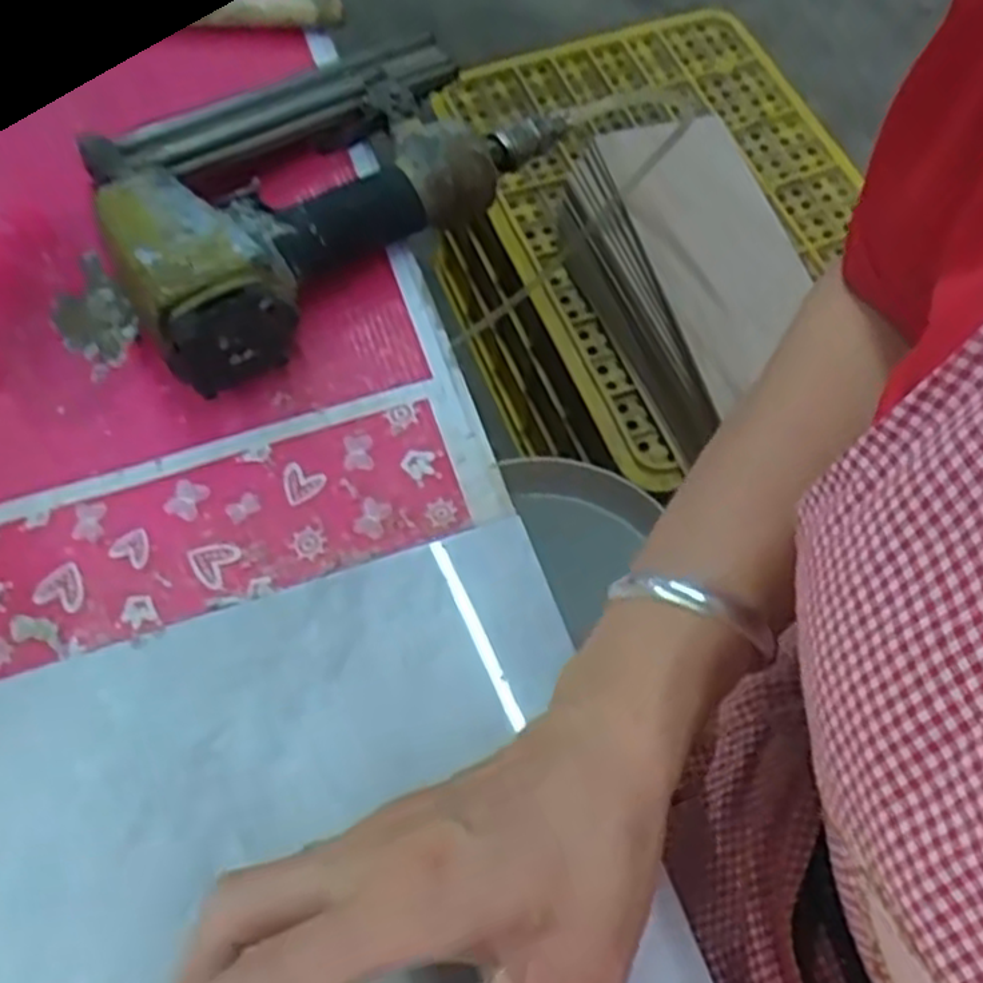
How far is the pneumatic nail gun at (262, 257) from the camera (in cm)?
48.6
